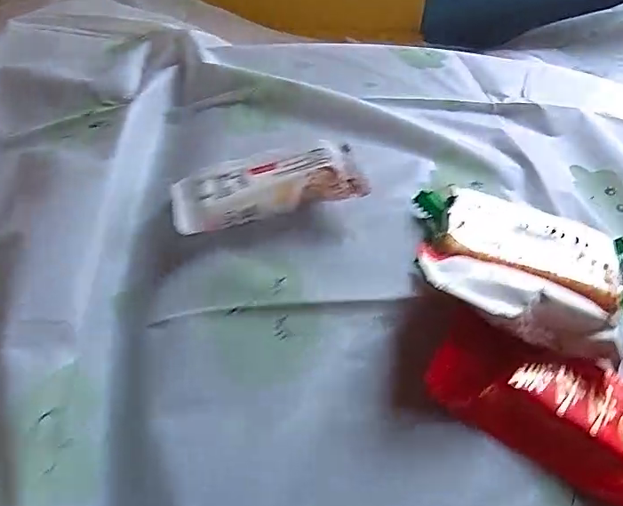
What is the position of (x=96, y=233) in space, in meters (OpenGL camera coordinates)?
(-0.098, 0.014, -0.238)

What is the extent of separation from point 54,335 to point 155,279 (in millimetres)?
52

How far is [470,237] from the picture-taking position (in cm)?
23.3

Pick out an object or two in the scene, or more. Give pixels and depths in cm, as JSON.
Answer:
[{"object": "small white bar", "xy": [266, 190], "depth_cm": 24.6}, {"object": "red snack pack", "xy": [563, 430], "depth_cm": 17.4}]

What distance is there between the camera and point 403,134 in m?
0.312

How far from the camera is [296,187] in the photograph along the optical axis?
0.817 ft

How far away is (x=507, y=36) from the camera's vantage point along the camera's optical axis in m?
0.873

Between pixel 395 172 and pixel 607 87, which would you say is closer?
pixel 395 172

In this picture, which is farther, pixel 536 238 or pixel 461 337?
pixel 536 238

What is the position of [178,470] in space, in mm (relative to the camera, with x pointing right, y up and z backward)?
(-47, -70, -171)

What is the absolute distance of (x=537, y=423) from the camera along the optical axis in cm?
17.8

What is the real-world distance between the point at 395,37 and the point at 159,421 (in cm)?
83.4

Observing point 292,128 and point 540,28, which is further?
point 540,28

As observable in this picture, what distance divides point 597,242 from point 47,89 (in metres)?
0.362

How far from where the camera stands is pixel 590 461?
0.168 meters

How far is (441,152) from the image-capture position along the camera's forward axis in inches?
12.03

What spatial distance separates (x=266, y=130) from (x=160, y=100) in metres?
0.079

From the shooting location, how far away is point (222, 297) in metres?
0.223
